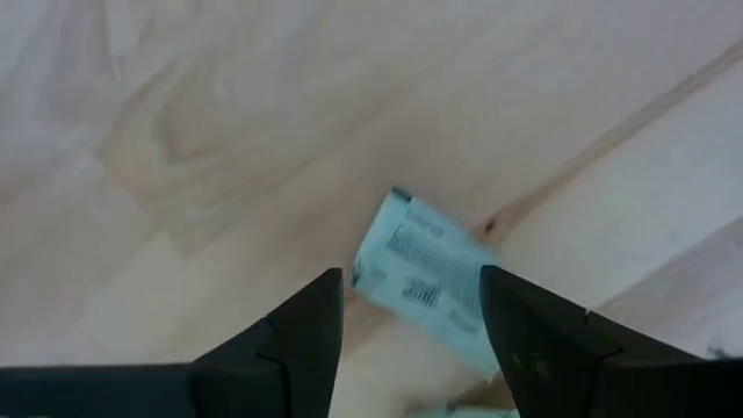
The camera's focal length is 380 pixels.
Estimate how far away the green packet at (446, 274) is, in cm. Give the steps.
Actual size: about 3.2 cm
Opposite edges: (416, 322), (471, 238)
Size in the image = sqrt((471 - 416)^2 + (322 - 238)^2) = 100 px
Distance from the camera = focal length * actual size / size in the image = 380 * 3.2 / 100 = 12.2 cm
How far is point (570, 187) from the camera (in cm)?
11.3
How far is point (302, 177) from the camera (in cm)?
11.1
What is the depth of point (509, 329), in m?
0.087
